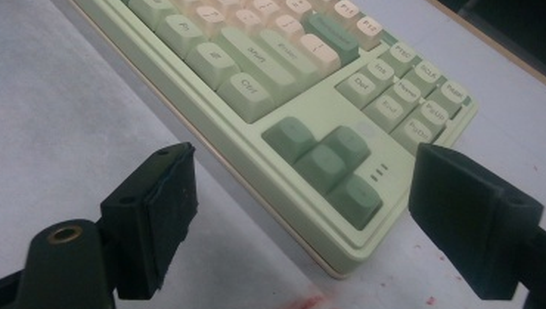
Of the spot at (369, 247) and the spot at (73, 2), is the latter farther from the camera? yes
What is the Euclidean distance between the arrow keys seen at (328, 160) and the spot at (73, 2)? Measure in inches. ~6.5 in
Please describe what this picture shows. A pale green keyboard with green and peach keys lies on a light grey surface marked with a few red stains, between two black gripper fingers.
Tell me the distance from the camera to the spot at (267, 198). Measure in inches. ~5.5 in
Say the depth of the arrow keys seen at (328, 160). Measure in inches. ~5.3 in
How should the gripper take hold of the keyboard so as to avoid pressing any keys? It should grasp the keyboard gently by the outer edges of its case.
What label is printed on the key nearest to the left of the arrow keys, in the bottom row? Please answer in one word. Ctrl
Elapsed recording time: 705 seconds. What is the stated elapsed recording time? The stated elapsed recording time is 705 seconds.
